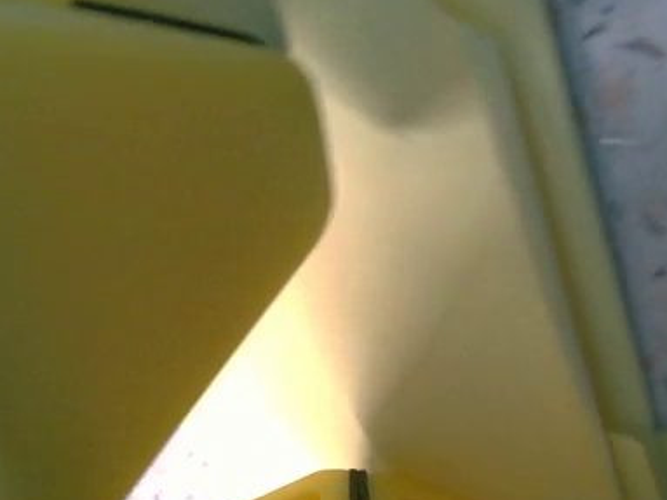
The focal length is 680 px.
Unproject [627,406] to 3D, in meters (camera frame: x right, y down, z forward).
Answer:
(0.028, 0.015, 0.063)

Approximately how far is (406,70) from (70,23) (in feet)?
0.12

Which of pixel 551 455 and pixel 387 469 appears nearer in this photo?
pixel 551 455

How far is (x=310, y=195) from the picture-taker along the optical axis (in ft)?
0.19

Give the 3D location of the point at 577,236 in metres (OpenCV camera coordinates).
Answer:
(0.022, -0.001, 0.060)

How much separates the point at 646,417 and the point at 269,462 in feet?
0.22

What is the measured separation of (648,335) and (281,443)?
0.207ft

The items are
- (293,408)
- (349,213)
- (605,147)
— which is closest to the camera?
(605,147)

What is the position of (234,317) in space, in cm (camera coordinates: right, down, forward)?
(-0.7, 0.5, 5.0)

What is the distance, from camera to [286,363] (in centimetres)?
9.7

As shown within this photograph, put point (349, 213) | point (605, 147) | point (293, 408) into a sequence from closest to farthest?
point (605, 147), point (349, 213), point (293, 408)

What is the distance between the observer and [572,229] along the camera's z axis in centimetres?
6.1

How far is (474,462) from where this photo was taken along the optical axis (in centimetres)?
7.8

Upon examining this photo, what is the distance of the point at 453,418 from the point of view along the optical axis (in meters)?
0.08

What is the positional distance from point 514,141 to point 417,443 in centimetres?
4.1

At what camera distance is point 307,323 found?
0.09 meters

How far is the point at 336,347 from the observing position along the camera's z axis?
88mm

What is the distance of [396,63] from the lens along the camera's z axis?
0.216 ft

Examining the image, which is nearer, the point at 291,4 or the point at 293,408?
the point at 291,4

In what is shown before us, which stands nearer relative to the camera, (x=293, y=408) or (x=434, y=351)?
(x=434, y=351)

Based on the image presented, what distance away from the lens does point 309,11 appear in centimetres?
7.1

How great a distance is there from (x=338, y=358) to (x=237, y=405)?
1.20 inches

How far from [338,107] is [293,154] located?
0.067 feet
